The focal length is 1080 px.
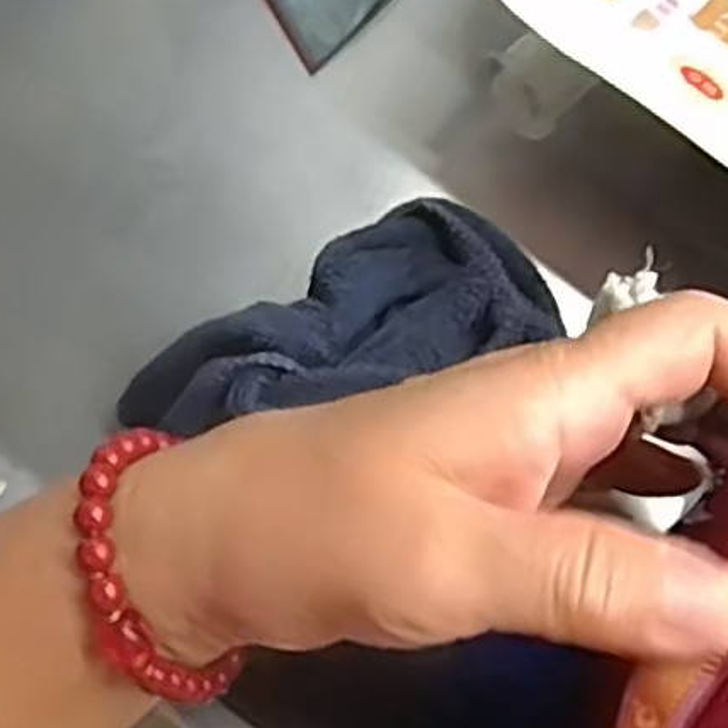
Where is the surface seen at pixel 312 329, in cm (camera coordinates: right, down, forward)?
(-1.4, -1.0, 29.3)

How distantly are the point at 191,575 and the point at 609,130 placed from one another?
222mm

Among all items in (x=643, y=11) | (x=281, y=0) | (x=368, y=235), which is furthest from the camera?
(x=281, y=0)

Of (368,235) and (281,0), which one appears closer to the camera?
(368,235)

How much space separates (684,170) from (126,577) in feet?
0.765

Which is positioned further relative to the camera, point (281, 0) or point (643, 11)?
point (281, 0)

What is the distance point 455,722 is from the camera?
28.6 cm

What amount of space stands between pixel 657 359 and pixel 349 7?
0.205 m

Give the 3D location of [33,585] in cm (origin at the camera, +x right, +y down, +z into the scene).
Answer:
(-7.0, 4.7, 23.3)

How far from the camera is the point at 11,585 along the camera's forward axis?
0.234 metres

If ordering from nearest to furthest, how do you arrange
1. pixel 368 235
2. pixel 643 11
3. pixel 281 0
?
pixel 643 11 → pixel 368 235 → pixel 281 0

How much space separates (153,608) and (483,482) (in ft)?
0.240

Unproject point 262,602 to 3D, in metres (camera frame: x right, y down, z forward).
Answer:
(-0.019, 0.045, 0.211)

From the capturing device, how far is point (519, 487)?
0.701 feet

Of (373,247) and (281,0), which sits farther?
(281,0)

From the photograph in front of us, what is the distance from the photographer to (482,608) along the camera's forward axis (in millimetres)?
197

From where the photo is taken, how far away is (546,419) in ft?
0.695

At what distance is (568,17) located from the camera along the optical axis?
11.08 inches

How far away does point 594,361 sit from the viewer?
21.7cm

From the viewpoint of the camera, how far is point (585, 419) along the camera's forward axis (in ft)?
0.702

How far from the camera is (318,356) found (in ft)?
0.928

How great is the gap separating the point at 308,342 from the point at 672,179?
0.151 metres

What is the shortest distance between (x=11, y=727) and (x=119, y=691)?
0.081 feet
